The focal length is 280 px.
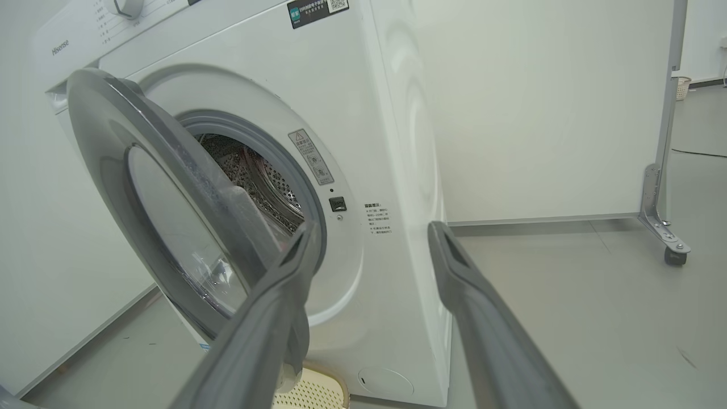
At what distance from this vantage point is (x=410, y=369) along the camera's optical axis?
48.0 centimetres

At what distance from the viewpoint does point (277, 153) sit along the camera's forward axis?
1.180ft

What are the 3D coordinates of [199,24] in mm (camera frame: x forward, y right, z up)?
(284, -164, 181)

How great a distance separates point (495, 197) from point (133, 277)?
54.72 inches

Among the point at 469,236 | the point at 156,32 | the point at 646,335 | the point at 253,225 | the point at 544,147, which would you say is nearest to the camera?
the point at 253,225

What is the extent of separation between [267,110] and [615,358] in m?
0.777

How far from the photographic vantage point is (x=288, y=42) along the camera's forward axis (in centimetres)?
27.5

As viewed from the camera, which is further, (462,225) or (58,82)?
(462,225)

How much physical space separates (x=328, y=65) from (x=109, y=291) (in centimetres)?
125.7

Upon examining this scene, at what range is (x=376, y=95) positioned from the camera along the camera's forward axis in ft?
0.914

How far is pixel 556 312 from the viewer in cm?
66.6

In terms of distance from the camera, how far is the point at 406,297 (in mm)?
400

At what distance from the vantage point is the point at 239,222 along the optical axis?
0.219 metres

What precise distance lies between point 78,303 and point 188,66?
3.575 feet

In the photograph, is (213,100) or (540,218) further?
(540,218)

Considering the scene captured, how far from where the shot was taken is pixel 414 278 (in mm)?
379

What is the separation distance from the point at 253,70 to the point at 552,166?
84.0 centimetres

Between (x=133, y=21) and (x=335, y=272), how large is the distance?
0.398 metres

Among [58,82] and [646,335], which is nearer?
[58,82]

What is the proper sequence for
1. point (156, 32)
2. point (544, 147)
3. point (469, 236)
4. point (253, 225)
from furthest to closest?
point (469, 236) → point (544, 147) → point (156, 32) → point (253, 225)

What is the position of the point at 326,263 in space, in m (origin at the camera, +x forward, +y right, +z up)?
(0.435, -0.052, -0.096)

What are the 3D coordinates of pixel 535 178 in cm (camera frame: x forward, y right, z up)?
(83.8, 52.5, 7.1)

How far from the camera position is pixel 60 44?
1.171 ft
